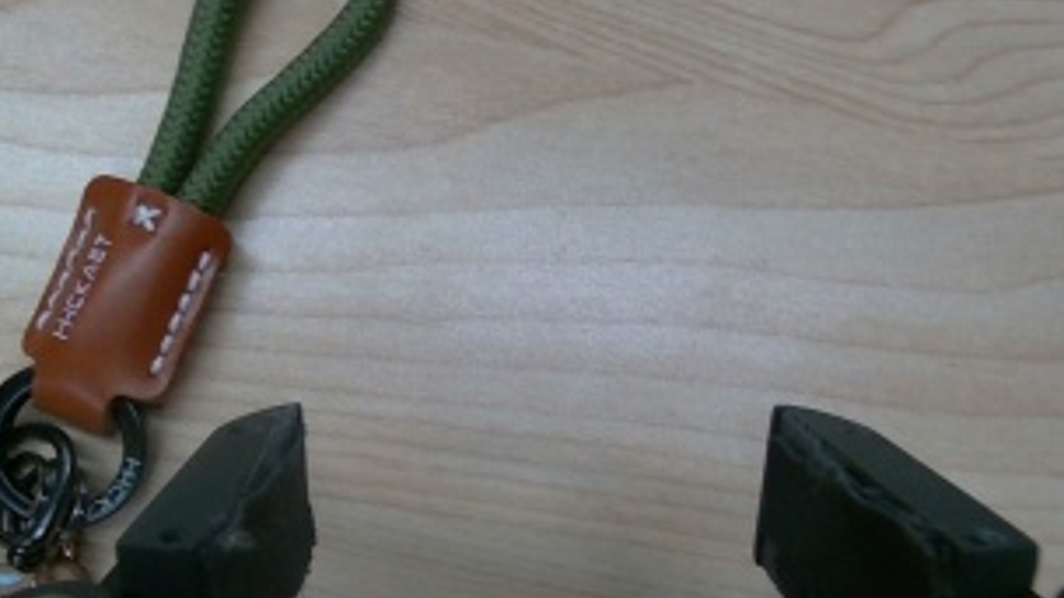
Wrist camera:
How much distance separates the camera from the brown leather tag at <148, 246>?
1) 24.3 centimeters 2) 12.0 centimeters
2
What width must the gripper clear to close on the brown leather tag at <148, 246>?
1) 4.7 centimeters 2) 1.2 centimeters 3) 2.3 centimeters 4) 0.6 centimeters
3
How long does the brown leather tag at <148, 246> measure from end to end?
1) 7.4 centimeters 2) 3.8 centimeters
2
